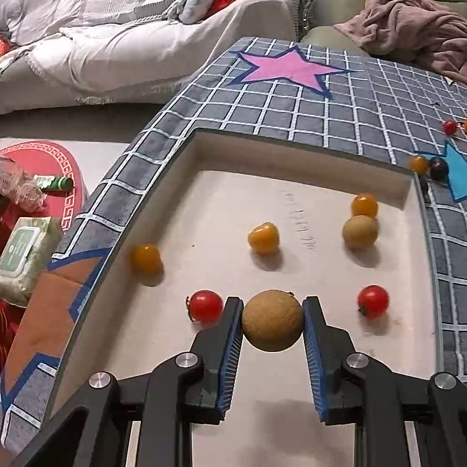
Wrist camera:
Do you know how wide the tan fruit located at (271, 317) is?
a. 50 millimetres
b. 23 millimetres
b
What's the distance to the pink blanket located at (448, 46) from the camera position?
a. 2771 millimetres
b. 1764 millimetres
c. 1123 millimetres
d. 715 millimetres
d
